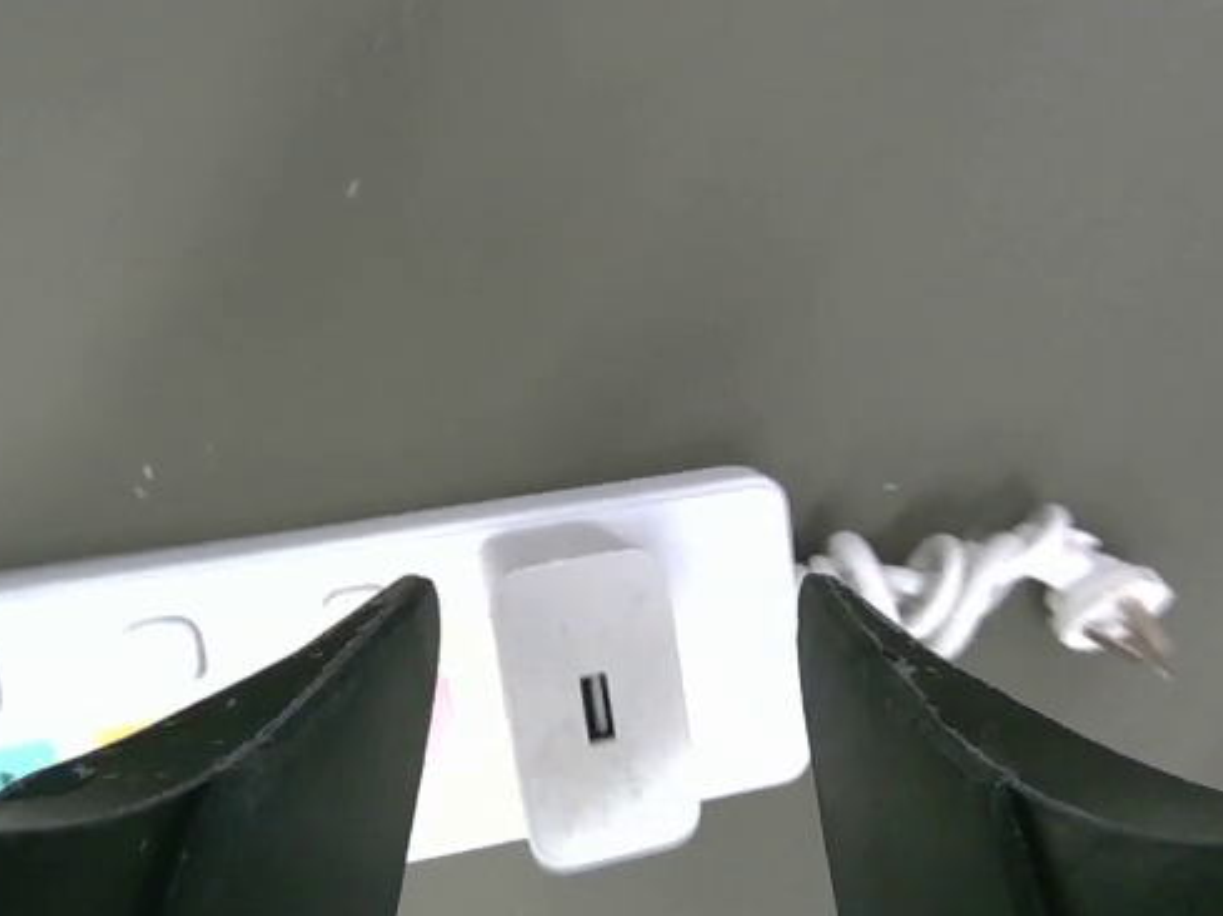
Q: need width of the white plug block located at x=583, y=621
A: about 0.030 m
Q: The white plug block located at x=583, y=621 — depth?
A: about 0.168 m
